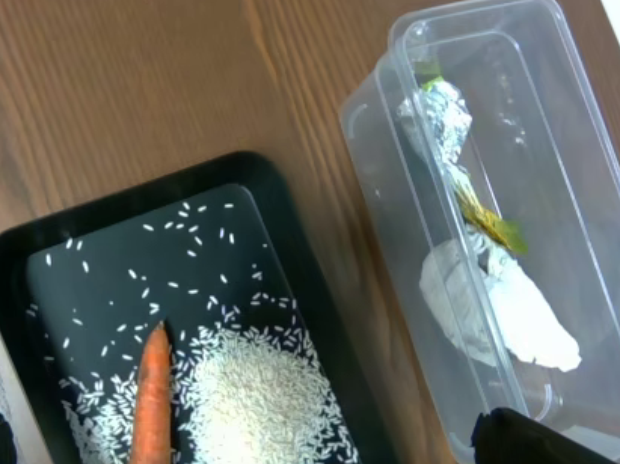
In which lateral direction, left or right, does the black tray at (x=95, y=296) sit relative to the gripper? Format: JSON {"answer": "left"}
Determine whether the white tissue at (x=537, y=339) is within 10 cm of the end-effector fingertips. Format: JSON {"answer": false}
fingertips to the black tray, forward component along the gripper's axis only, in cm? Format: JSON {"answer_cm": 19.8}
